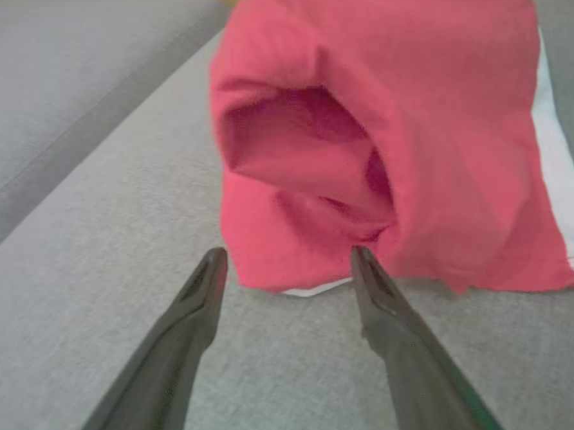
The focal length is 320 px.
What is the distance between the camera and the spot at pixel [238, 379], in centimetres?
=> The camera is 13.8 centimetres from the spot at pixel [238, 379].
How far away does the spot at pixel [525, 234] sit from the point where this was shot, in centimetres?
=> It's about 15.0 centimetres away.
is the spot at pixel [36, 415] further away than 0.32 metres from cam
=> no
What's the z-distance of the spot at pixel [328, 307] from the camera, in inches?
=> It's roughly 5.9 inches from the lens.
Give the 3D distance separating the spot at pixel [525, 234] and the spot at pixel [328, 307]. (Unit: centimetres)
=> Looks like 10.2 centimetres.
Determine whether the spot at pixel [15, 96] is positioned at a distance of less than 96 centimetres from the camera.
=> yes
